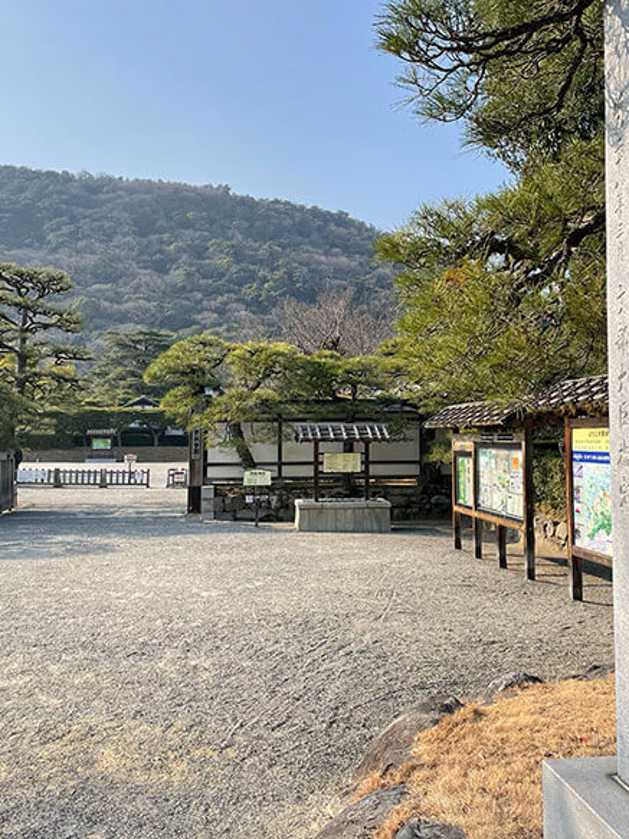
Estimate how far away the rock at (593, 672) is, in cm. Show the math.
Edge pixels: (572, 675), (614, 669)
Real span ≈ 26.8 cm
Span in the image = sqrt((614 - 572)^2 + (675 - 669)^2) = 42 px
Focal length ≈ 700 px
Distance from the camera = focal length * real span / span in the image = 700 * 26.8 / 42 = 446.7 cm
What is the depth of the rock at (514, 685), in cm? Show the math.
Edge pixels: (481, 701), (542, 678)
Real span ≈ 39.7 cm
Span in the image = sqrt((542 - 481)^2 + (701 - 678)^2) = 65 px
Distance from the camera = focal length * real span / span in the image = 700 * 39.7 / 65 = 427.5 cm
